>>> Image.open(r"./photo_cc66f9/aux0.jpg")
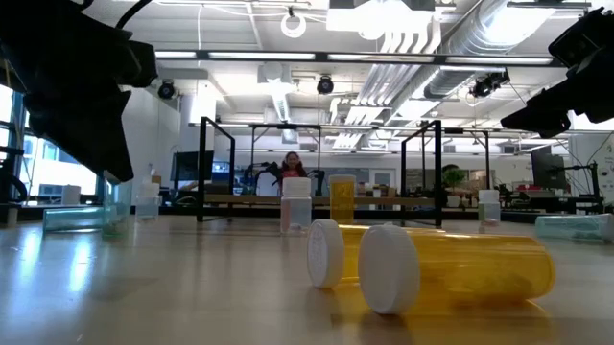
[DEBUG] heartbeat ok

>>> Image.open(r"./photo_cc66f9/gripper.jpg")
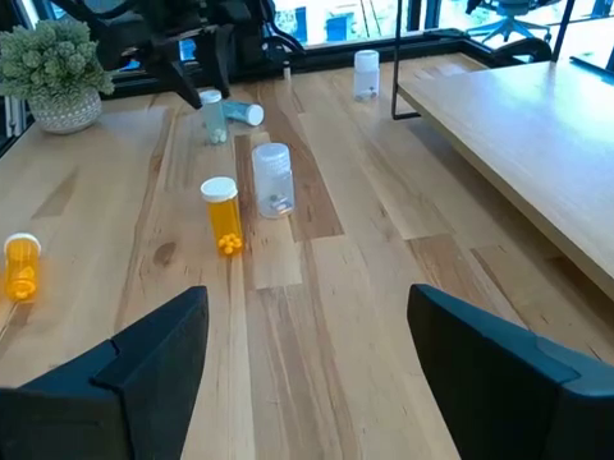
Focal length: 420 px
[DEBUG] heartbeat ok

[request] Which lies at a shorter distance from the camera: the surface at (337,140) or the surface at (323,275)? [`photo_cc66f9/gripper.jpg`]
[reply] It's the surface at (323,275).
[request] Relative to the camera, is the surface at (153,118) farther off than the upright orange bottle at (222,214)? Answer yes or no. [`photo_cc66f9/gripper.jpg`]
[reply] yes
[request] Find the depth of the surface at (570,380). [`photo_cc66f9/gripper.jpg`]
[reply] I'd say 62 mm.
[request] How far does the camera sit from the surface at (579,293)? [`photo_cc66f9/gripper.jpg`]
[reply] The camera is 294 mm from the surface at (579,293).
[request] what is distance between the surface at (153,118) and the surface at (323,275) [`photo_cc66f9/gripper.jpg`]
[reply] They're about 420 mm apart.
